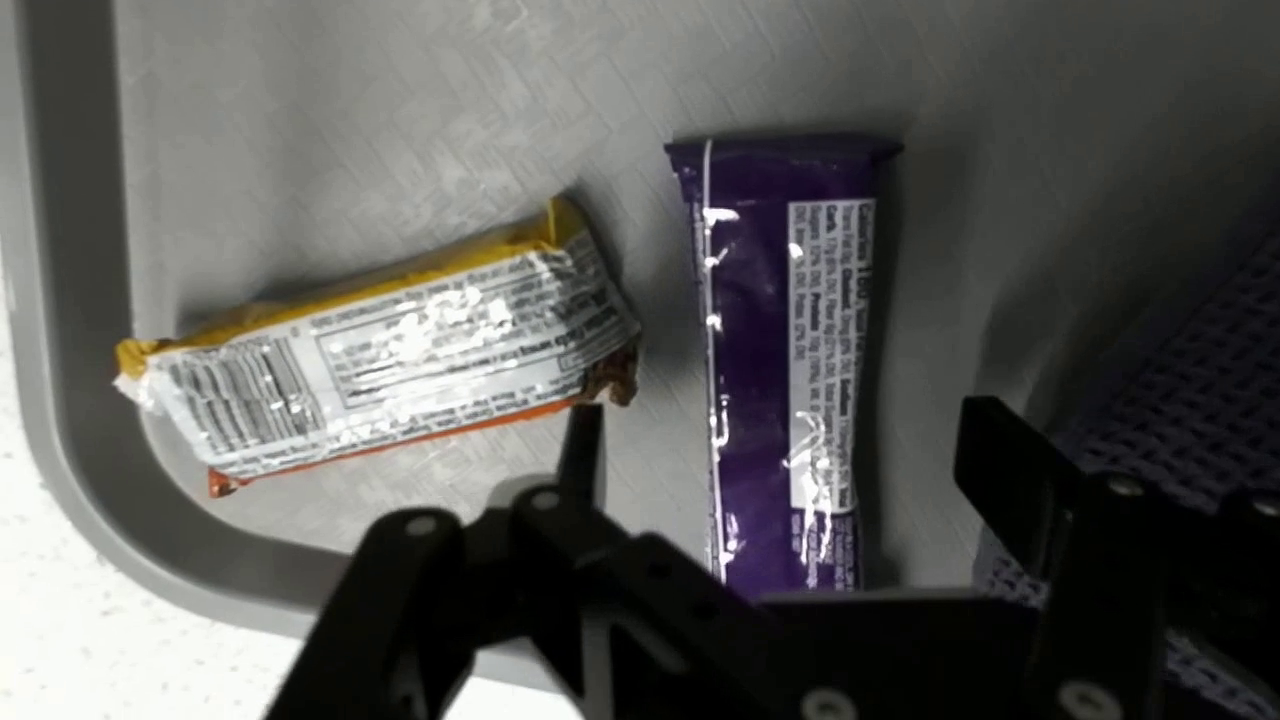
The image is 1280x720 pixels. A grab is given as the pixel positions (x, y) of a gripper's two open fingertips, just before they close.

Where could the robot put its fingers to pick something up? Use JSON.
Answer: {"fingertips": [[336, 237], [437, 458]]}

